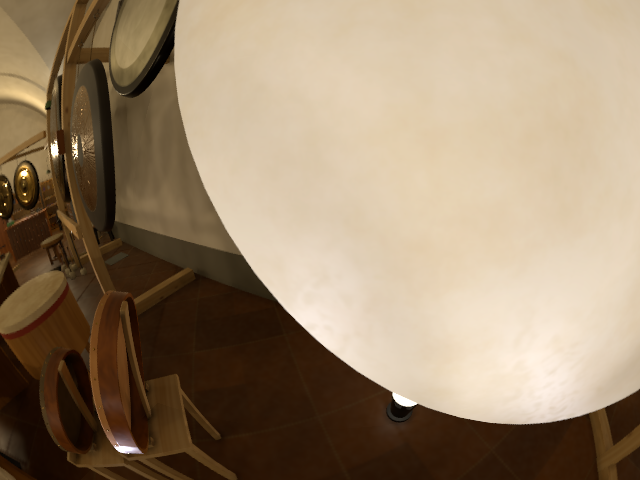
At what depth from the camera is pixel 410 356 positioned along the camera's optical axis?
23.6 centimetres

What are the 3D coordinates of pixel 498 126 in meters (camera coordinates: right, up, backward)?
(0.128, 0.082, -0.126)

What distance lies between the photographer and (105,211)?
74.7 centimetres

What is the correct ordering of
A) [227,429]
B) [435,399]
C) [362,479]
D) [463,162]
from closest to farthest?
[463,162] → [435,399] → [362,479] → [227,429]

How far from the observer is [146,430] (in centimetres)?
41.5

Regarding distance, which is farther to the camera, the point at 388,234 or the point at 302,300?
the point at 302,300

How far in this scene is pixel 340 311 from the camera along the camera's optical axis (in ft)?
0.824

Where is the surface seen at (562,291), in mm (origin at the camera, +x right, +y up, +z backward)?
(224, -47, -137)

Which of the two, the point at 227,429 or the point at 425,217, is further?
the point at 227,429

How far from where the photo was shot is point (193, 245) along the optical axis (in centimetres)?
214.4

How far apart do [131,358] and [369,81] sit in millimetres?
684

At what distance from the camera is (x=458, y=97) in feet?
0.431

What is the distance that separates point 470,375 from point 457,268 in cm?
15.0

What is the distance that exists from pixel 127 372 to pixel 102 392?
41.2 centimetres

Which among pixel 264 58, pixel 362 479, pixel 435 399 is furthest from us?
pixel 362 479

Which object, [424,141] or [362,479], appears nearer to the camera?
[424,141]

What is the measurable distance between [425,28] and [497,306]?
0.789ft

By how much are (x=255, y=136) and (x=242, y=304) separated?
186.4cm

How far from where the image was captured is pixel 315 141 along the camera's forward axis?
0.627 ft

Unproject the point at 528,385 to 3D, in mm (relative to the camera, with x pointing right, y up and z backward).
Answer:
(261, -182, -180)

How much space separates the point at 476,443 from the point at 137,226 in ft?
13.264

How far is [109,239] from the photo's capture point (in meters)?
3.333

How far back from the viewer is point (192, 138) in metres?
0.248
